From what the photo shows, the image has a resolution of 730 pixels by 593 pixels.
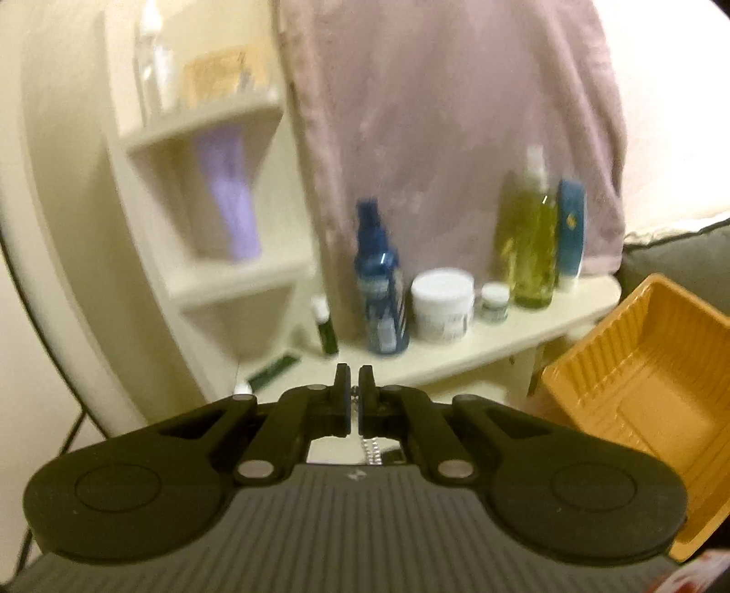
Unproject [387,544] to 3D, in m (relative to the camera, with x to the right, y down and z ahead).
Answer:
(0.004, 0.039, 0.041)

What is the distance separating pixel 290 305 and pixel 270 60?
9.51 inches

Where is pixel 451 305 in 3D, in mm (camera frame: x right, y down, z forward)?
(85, 15, 306)

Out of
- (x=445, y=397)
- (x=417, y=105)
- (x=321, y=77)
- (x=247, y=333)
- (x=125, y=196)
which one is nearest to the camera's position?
(x=125, y=196)

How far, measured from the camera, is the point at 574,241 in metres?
0.338

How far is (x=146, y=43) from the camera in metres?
0.180

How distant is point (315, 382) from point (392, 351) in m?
0.078

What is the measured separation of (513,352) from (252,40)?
1.257 ft

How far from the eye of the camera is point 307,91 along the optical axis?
0.256 m

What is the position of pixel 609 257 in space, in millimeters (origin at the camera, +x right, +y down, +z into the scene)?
(355, -45, 385)

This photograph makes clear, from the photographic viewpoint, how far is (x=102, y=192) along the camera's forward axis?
0.274 metres

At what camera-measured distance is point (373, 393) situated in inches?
4.23

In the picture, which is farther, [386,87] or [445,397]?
[445,397]

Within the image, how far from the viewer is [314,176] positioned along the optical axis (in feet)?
0.964

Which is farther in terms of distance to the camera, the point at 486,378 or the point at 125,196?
the point at 486,378

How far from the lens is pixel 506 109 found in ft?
0.951

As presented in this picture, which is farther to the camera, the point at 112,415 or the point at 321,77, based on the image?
the point at 112,415

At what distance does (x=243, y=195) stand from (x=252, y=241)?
0.126ft

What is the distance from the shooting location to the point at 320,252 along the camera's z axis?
33.0 centimetres

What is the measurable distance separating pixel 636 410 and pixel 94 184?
24.75 inches

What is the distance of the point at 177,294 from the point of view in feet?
0.755

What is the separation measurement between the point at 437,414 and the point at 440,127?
28.1 cm

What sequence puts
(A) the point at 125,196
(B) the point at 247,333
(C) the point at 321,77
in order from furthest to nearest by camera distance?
(B) the point at 247,333 > (C) the point at 321,77 > (A) the point at 125,196
